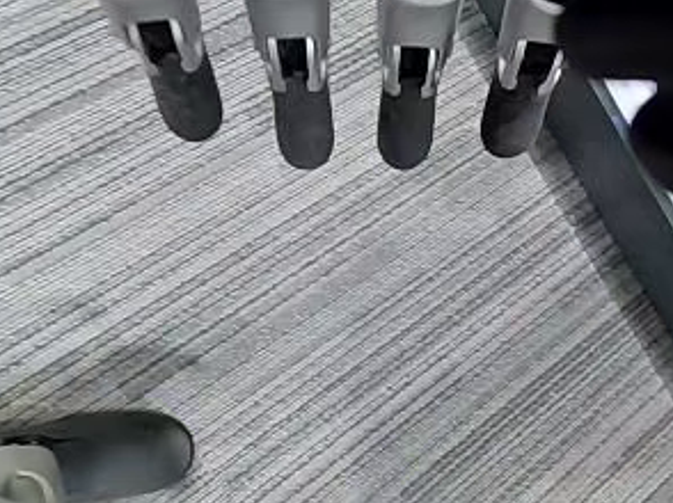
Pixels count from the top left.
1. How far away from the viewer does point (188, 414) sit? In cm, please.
53.8 centimeters
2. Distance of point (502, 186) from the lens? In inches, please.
25.3 inches
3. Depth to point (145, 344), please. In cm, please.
54.0 centimeters
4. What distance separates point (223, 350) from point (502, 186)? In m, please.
0.287 meters
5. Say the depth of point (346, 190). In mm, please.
603 millimeters
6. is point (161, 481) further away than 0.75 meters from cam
no
